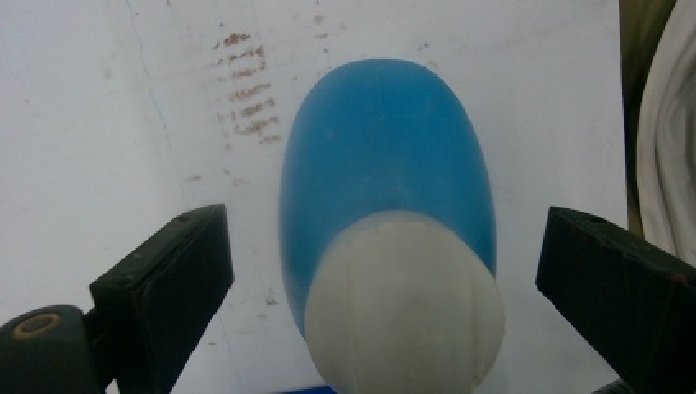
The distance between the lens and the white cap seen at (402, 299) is 2 inches.
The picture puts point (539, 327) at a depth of 10 inches.
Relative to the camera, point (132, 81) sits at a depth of 9 inches.
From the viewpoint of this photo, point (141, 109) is 9 inches away.
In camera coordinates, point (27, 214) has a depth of 9 inches.
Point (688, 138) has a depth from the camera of 12 inches.
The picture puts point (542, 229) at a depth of 10 inches.
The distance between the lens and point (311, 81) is 9 inches.
